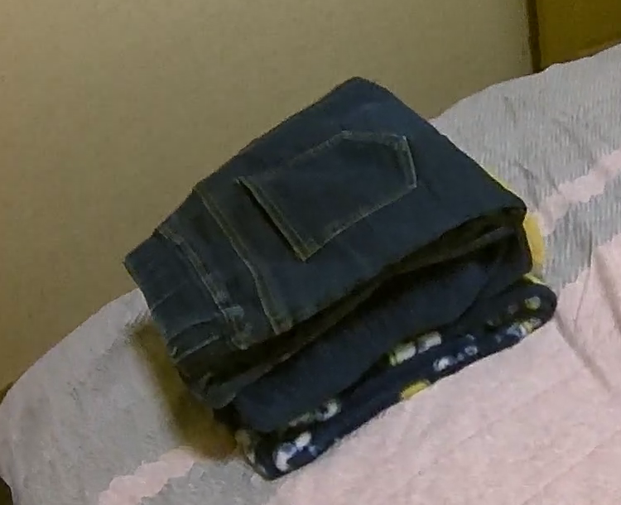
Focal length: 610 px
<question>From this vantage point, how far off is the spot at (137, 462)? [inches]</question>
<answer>The depth is 20.0 in.</answer>
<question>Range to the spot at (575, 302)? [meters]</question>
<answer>Approximately 0.546 m.</answer>
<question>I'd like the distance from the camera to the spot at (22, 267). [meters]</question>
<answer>Depth: 1.458 m.</answer>
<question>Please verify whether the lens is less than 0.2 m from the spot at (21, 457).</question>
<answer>No</answer>
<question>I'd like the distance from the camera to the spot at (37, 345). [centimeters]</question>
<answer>Roughly 156.2 cm from the viewpoint.</answer>
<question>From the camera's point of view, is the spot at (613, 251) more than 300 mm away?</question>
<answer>Yes</answer>
